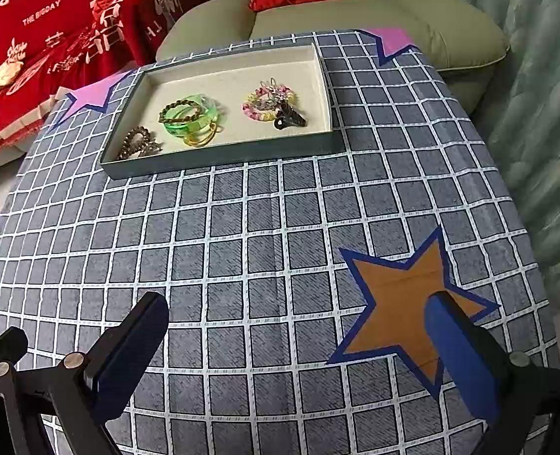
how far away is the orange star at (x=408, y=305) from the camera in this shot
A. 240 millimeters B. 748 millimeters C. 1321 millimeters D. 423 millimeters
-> A.
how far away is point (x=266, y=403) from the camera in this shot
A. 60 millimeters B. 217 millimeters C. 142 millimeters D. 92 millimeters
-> B.
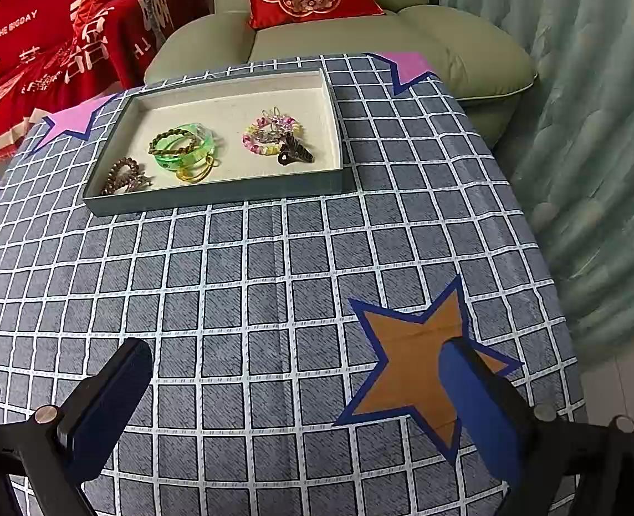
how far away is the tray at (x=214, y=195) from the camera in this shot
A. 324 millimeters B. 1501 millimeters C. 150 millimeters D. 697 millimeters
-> A.
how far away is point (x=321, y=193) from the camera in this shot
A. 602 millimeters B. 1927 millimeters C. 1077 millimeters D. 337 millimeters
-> D.
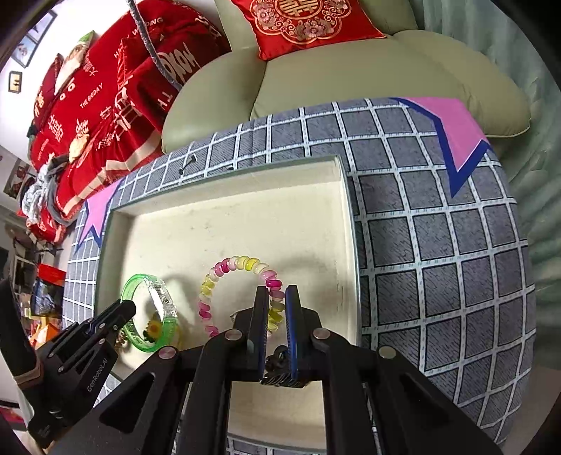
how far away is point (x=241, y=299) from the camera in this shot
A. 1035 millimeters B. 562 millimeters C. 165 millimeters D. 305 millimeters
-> C.
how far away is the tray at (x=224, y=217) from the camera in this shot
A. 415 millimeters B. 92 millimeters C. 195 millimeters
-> C.
